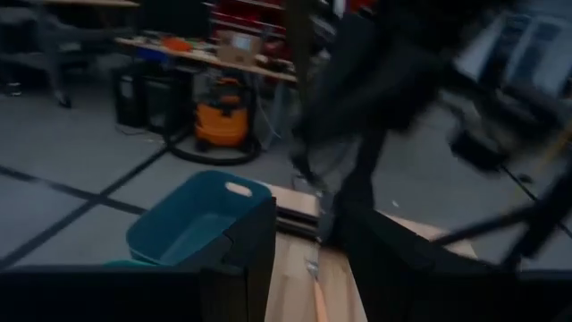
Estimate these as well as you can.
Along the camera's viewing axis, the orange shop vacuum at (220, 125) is 262.6 cm out.
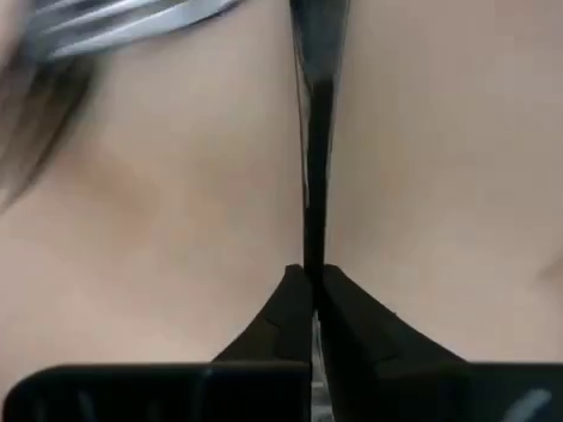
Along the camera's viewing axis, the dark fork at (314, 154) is 10.8 cm out.
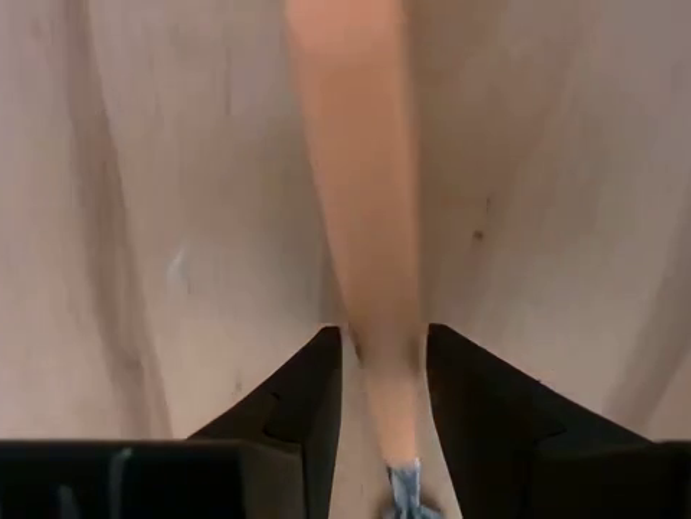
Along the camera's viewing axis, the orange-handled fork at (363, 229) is 10.1 cm out.
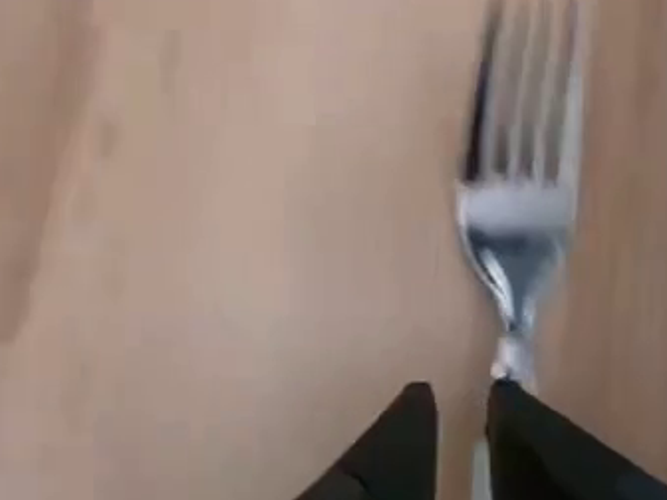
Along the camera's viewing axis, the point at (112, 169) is 14.3 cm out.
